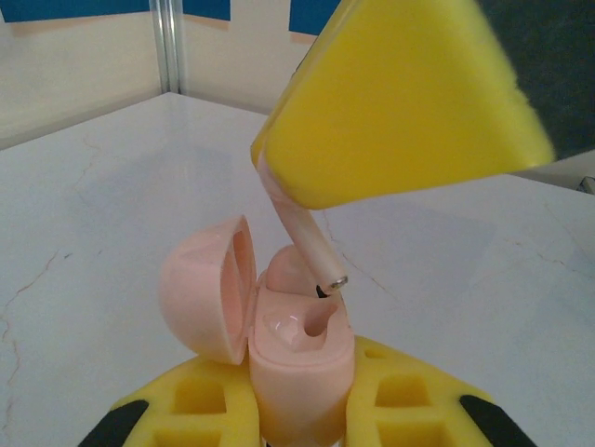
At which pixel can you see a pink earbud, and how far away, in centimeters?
(307,237), 7.2 centimeters

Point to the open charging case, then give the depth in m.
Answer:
(270, 336), 0.069 m

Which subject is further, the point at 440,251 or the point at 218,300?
the point at 440,251

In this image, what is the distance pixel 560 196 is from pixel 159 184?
50.6cm

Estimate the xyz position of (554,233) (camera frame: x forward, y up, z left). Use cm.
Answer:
(40.2, -1.3, -28.5)

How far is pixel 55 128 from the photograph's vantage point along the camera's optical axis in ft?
1.74

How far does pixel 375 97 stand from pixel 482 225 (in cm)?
40.1

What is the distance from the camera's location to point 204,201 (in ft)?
1.29

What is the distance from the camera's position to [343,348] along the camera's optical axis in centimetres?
6.6

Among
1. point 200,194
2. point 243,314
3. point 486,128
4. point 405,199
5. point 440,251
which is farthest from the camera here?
point 405,199

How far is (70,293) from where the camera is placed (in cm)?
27.4

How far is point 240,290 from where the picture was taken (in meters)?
0.08

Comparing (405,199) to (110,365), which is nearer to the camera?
(110,365)

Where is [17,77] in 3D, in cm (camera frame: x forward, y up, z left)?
(46.7, 18.5, 36.3)

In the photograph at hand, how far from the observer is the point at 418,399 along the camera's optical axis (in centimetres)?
6.8

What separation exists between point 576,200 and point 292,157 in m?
0.55

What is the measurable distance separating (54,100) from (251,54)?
1.041ft

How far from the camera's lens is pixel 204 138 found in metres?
0.53

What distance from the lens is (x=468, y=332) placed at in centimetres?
27.8
